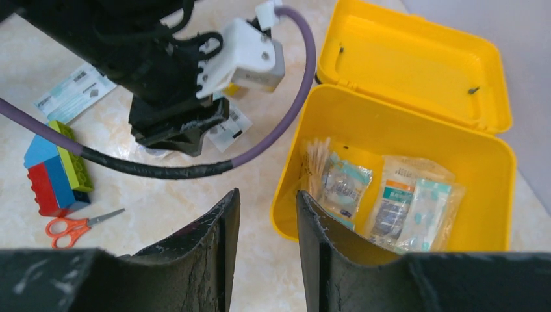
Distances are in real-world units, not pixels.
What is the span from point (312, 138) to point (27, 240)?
1.240 feet

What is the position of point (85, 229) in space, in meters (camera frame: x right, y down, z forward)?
(-0.238, 0.089, 0.347)

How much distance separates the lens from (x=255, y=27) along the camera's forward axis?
0.226 metres

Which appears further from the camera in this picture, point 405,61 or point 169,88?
point 405,61

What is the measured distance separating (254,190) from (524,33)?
0.380 metres

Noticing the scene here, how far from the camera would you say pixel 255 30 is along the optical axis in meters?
0.221

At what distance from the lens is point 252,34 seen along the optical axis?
0.711 feet

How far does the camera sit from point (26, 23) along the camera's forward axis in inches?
16.49

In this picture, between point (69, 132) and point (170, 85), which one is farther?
point (69, 132)

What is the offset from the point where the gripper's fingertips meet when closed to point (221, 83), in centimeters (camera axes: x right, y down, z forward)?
(-3.8, -7.9, 7.2)

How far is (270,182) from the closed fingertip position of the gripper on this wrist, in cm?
23.1

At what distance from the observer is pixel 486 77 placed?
0.351 metres

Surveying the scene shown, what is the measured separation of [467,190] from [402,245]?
0.335 ft

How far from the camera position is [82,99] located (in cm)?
39.0

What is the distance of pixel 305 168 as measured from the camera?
350 mm

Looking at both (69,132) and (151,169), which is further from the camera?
(69,132)

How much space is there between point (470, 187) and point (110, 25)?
37.7 cm

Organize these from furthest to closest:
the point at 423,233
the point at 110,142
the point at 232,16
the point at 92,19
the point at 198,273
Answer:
the point at 232,16 > the point at 110,142 > the point at 423,233 > the point at 92,19 > the point at 198,273

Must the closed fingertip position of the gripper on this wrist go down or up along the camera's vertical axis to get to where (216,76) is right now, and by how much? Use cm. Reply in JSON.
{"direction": "up", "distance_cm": 8.5}

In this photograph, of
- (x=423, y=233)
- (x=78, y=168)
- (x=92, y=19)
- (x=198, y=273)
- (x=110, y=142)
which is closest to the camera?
(x=198, y=273)

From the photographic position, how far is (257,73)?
0.710 ft

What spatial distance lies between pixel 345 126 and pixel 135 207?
11.30 inches

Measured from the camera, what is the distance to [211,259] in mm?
76

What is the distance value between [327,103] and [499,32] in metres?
0.257

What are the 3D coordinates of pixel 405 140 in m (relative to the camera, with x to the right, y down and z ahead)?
(0.155, -0.021, 0.334)

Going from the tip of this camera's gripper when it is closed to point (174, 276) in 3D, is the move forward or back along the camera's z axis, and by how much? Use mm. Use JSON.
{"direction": "back", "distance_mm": 101}

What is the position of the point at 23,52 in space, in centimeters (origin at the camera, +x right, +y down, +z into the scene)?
(-36.9, -15.4, 40.6)
